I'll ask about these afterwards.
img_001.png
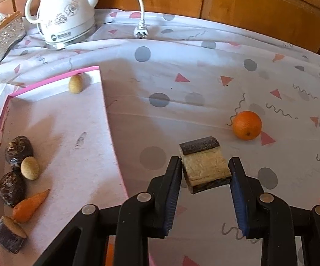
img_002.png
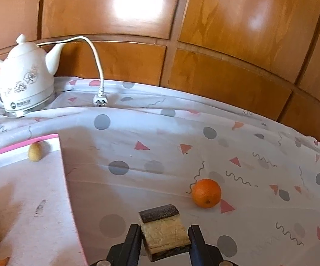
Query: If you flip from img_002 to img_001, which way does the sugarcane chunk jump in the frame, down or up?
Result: up
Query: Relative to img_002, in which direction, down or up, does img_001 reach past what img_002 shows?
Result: down
